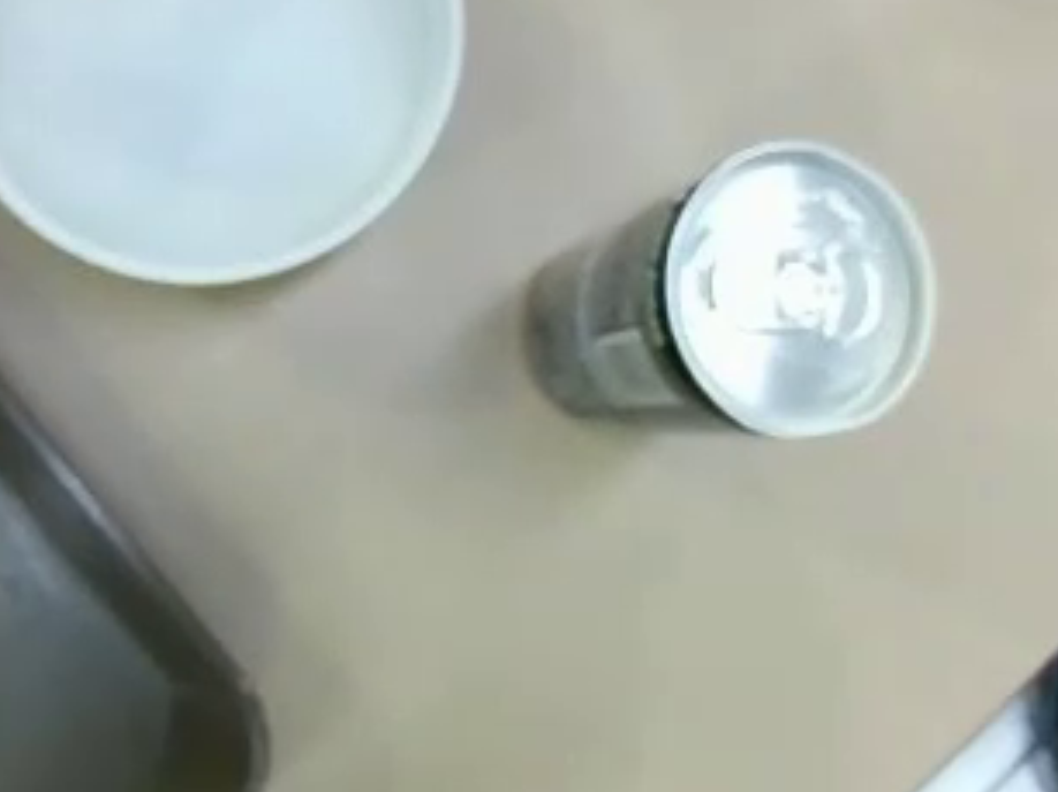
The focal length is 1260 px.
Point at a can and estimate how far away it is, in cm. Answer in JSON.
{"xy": [762, 299], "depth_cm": 20.7}
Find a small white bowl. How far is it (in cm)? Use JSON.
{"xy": [202, 22], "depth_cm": 29.9}
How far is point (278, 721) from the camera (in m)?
0.309
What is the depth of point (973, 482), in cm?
33.4
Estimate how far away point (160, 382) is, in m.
0.303
